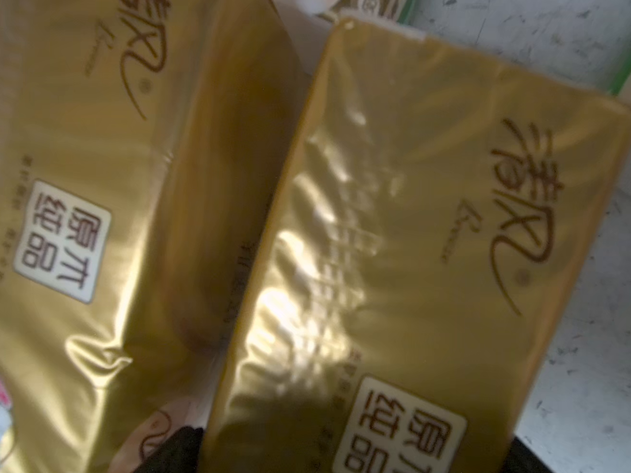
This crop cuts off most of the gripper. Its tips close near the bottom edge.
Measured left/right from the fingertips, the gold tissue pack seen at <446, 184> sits 0.023m right.
